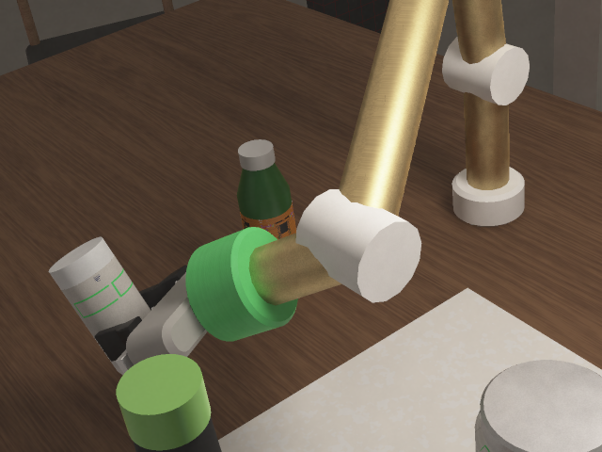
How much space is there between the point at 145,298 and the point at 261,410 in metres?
0.130

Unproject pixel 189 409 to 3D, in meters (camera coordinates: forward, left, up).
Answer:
(0.319, 0.038, -0.062)

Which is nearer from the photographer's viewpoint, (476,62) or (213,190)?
(476,62)

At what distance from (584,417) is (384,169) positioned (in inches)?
7.25

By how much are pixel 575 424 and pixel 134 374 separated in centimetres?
26.6

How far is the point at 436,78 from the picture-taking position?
1176 millimetres

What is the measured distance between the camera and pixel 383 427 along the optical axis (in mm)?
702

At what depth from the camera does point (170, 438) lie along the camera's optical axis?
0.320 m

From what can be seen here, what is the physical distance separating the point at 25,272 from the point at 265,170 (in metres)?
0.298

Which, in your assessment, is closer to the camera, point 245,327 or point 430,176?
point 245,327

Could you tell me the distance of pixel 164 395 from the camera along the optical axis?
1.051 feet

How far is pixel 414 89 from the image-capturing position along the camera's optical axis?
1.979ft

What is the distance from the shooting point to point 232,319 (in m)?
0.595

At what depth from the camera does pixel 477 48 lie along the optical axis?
806mm

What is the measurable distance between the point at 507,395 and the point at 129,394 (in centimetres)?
26.3

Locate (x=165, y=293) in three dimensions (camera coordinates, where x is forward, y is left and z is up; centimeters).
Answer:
(68.7, 9.9, -4.9)

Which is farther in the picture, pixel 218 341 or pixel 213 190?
pixel 213 190

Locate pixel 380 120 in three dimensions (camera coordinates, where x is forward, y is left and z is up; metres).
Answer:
(0.589, -0.050, 0.066)

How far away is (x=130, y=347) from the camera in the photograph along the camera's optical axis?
60.0cm

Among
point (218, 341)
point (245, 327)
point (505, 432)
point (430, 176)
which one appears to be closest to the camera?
point (505, 432)

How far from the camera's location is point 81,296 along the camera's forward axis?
0.654 metres

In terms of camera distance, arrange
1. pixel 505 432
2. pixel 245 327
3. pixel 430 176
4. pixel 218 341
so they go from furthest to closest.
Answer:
pixel 430 176
pixel 218 341
pixel 245 327
pixel 505 432

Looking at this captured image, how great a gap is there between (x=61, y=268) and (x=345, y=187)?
8.34 inches
